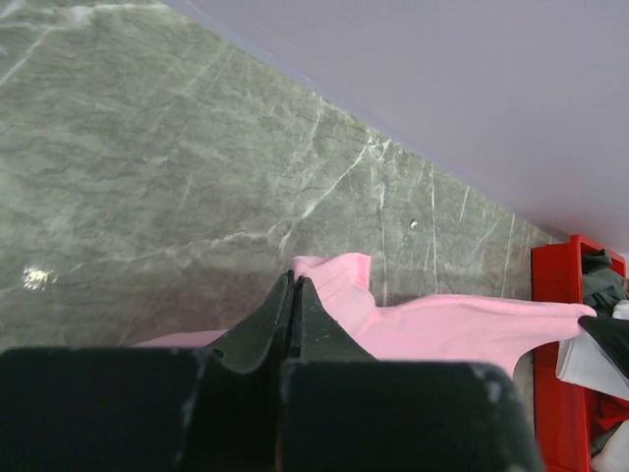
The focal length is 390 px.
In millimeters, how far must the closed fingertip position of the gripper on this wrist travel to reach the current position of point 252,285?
174

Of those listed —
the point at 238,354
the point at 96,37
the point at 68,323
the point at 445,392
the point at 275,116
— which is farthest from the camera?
the point at 275,116

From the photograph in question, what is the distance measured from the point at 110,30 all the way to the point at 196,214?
139 millimetres

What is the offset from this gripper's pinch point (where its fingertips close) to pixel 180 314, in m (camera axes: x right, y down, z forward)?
(-0.090, 0.037, 0.128)

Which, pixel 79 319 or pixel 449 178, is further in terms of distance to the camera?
pixel 449 178

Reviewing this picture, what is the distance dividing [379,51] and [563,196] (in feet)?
1.355

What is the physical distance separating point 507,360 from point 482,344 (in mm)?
48

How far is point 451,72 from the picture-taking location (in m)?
0.343

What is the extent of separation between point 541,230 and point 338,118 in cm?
52.0

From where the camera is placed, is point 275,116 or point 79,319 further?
point 275,116

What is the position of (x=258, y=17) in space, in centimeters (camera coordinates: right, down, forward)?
(-4.3, -17.7, 30.6)

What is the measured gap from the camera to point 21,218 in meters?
0.223

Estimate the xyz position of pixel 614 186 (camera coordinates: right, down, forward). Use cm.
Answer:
(41.4, -7.2, 52.2)

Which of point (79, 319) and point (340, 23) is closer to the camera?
point (79, 319)

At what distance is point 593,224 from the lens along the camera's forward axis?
0.676 metres

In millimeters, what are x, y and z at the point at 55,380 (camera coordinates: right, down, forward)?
(-22, 12, 32)

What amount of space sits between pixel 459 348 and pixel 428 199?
0.190 m

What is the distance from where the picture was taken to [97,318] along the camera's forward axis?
243 mm

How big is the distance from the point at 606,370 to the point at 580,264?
16.0 centimetres

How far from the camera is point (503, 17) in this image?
28.0cm

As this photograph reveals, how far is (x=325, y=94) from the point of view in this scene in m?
0.388

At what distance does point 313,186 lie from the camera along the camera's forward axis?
36.7cm

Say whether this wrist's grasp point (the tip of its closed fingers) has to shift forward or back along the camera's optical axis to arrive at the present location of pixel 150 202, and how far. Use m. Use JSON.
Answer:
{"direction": "forward", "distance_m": 0.122}

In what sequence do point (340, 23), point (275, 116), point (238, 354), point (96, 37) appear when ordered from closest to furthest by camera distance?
point (238, 354), point (96, 37), point (340, 23), point (275, 116)

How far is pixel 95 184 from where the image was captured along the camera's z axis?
0.249 meters

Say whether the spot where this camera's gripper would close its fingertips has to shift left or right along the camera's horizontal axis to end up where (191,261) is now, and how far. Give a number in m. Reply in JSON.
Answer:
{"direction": "left", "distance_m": 0.085}

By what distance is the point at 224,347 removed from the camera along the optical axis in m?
0.079
